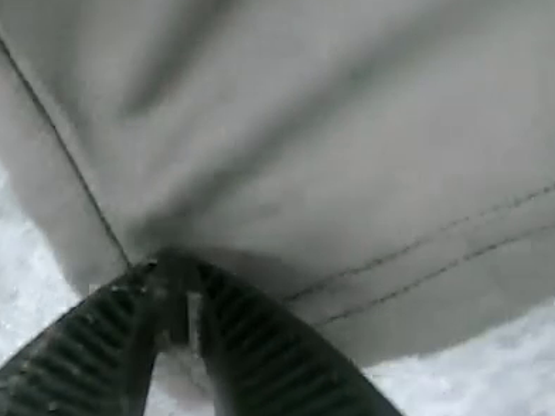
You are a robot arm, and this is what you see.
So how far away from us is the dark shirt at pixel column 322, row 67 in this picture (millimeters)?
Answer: roughly 126 mm
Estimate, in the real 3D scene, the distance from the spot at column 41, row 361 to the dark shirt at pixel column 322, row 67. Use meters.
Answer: roughly 0.074 m
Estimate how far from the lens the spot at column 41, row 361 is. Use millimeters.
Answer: roughly 97 mm
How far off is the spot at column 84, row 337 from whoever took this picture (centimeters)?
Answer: roughly 10.3 cm
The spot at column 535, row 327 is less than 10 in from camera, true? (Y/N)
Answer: Y
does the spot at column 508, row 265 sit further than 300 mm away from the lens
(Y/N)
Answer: N
